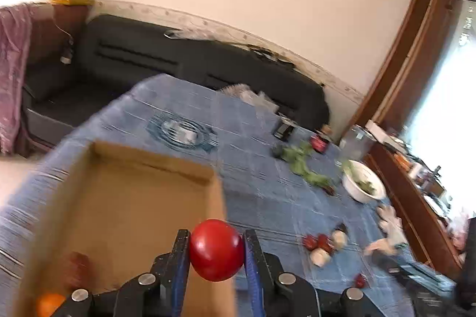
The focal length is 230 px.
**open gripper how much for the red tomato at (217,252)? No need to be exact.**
3 cm.

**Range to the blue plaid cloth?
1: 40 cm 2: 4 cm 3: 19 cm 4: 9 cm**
1

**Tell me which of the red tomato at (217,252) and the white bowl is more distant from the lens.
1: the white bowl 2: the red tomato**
1

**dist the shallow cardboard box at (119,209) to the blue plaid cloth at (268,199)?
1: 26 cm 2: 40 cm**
1

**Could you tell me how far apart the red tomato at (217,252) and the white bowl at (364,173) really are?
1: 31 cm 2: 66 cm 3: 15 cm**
2

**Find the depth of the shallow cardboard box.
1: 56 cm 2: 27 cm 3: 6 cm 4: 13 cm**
2

